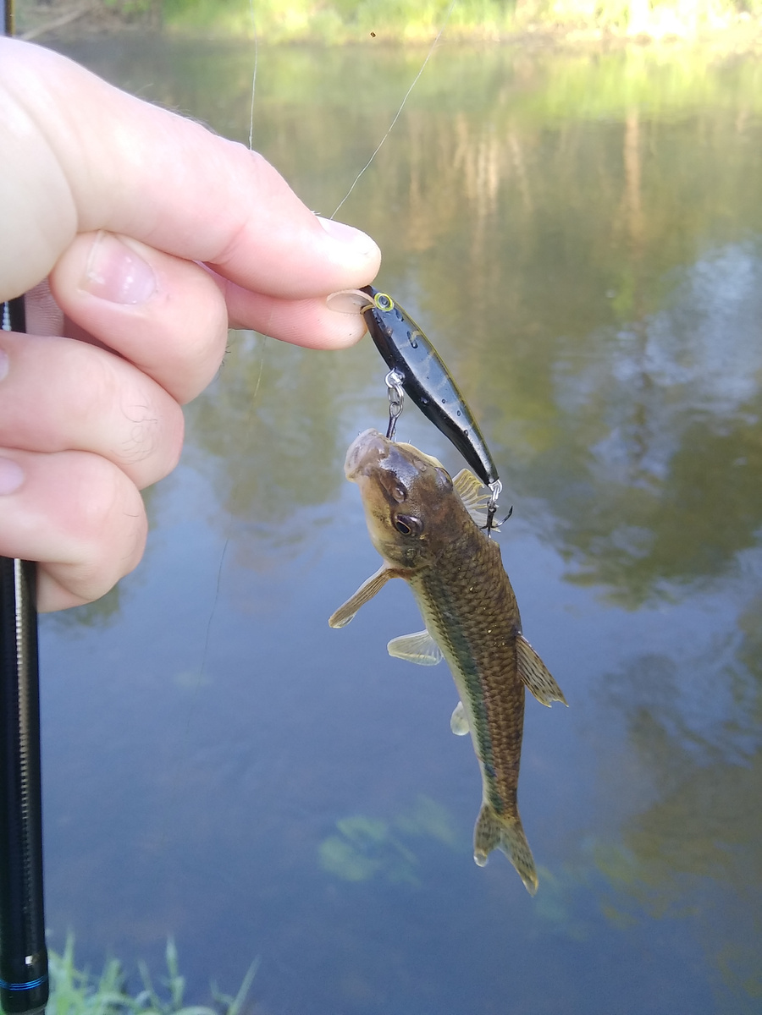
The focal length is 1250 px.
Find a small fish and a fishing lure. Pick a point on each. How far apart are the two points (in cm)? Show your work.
Small fish: pixel (454, 616), depth ≈ 23.1 cm
Fishing lure: pixel (423, 382), depth ≈ 20.2 cm
Gap in the image plane ≈ 4.1 cm
Depth gap = 23.1 - 20.2 = 2.9 cm
Distance = √(gap in the image plane² + depth gap²) = √(4.1² + 2.9²) = 5.0 cm
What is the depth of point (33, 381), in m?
0.193
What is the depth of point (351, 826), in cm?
34.4
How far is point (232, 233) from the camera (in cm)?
18.9
